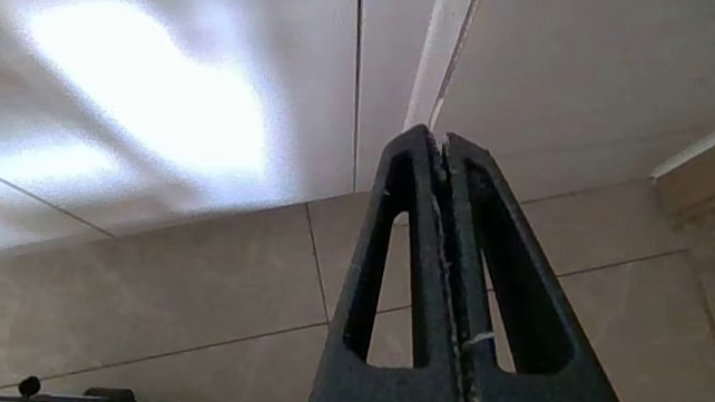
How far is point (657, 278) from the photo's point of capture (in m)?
1.370

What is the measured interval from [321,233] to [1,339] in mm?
598

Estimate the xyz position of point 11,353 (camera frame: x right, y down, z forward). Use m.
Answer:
(-0.611, 0.271, 1.275)

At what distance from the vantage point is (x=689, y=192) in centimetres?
127.1

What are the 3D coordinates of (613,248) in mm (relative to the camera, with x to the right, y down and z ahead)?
(500, 95, 1381)

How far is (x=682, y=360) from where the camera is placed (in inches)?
52.43

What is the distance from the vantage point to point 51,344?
1.281 metres

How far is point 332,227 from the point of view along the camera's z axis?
53.00 inches

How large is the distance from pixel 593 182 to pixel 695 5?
2.754 feet

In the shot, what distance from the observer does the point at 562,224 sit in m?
1.394

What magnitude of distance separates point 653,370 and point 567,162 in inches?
19.88

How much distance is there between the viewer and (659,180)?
139.5 centimetres

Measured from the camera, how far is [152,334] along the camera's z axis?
129.2cm

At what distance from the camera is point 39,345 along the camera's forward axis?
1.279 meters

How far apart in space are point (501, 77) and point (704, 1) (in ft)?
0.557

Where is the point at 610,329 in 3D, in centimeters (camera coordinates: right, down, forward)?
(48.0, 24.3, 134.2)
